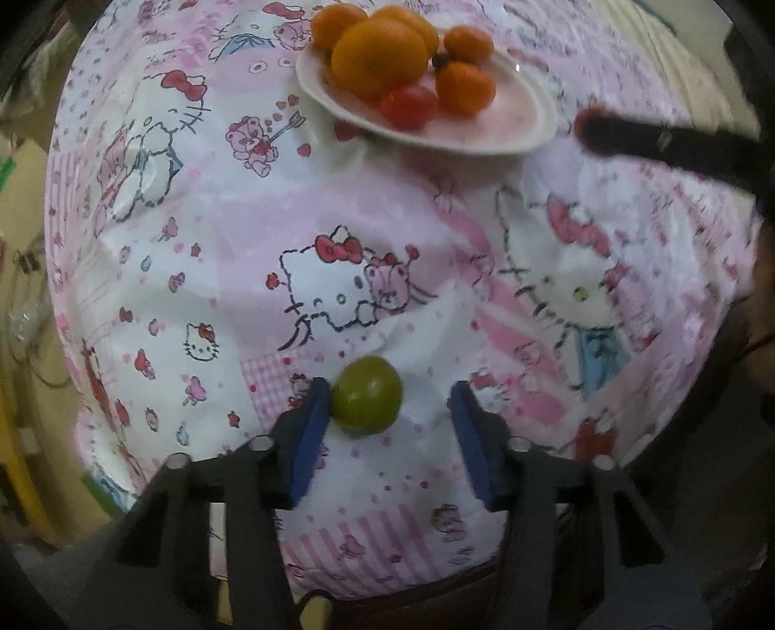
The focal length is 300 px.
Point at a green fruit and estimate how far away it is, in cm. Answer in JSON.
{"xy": [368, 401], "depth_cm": 11.0}
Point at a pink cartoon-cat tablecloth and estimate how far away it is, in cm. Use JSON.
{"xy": [217, 243], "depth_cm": 12.5}
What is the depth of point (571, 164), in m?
0.184
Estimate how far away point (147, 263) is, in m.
0.109
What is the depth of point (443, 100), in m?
0.170
